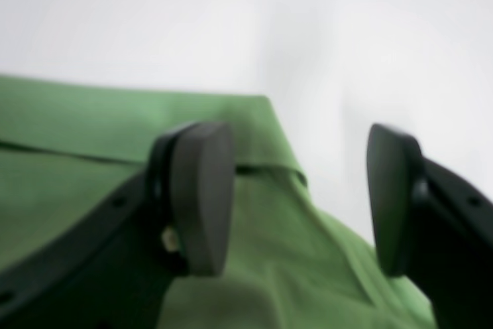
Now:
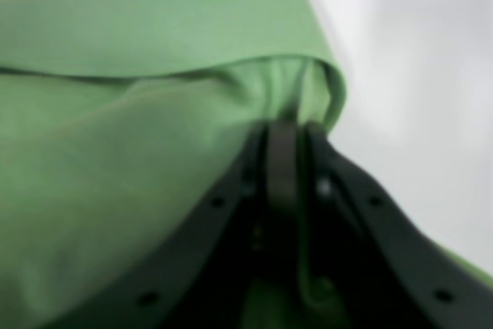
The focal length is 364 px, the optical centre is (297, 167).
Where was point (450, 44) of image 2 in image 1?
[350, 154]
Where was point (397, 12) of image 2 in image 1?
[317, 129]
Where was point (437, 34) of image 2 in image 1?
[341, 147]
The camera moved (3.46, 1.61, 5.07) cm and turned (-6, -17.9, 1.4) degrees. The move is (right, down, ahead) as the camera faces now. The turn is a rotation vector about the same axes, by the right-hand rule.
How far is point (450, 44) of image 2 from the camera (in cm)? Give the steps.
Same point in image 1: (350, 154)
Lens distortion: small
Without the rotation = (350, 154) rotated by (6, 17.9, -1.4) degrees = (476, 109)
Parallax in y = 109 - 44 = 65 px
Pixels from centre = 109 - 167 = -58 px
Depth = (focal length * move down - pixels from centre * move ahead) / parallax = (364 * 1.61 - (-58) * 5.07) / 65 = (586.04 - (-294.06)) / 65 = 880.1 / 65 = 13.5 cm
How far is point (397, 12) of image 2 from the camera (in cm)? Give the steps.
Same point in image 1: (317, 129)
Lens distortion: small
Without the rotation = (317, 129) rotated by (6, 17.9, -1.4) degrees = (437, 83)
Parallax in y = 83 - 12 = 71 px
Pixels from centre = 83 - 167 = -84 px
Depth = (focal length * move down - pixels from centre * move ahead) / parallax = (364 * 1.61 - (-84) * 5.07) / 71 = (586.04 - (-425.88)) / 71 = 1011.92 / 71 = 14.3 cm
